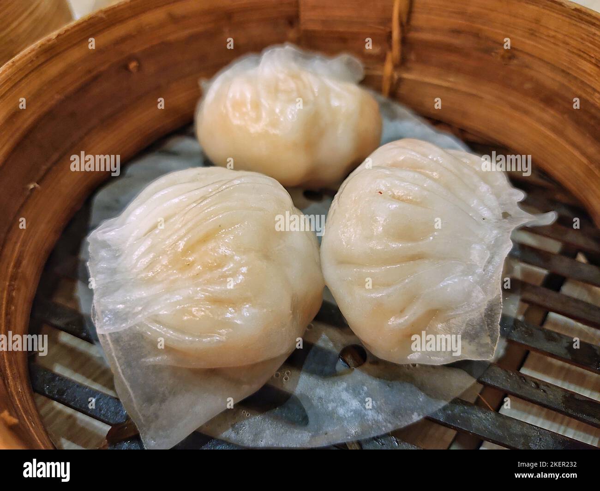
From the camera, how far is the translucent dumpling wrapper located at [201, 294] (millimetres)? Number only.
116
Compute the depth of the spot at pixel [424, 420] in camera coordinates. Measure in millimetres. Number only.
127
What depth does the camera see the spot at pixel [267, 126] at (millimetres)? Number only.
144
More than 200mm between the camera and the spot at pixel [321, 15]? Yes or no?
no
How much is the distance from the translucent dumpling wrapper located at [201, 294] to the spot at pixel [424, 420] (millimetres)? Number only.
56
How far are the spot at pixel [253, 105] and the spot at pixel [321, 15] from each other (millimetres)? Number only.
37
